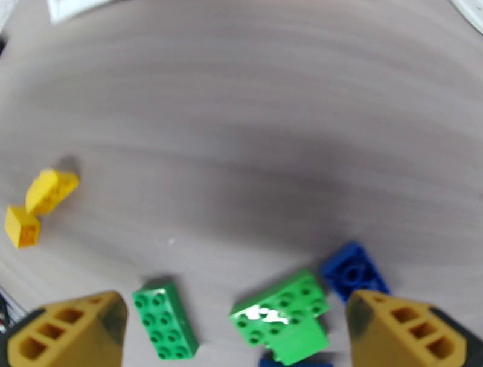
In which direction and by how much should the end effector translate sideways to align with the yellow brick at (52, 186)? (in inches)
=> It's 6.4 inches left.
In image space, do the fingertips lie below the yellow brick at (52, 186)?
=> Yes.
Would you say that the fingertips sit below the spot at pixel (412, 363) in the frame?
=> No.
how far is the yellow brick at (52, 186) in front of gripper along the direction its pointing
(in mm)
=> About 93 millimetres, forward only.
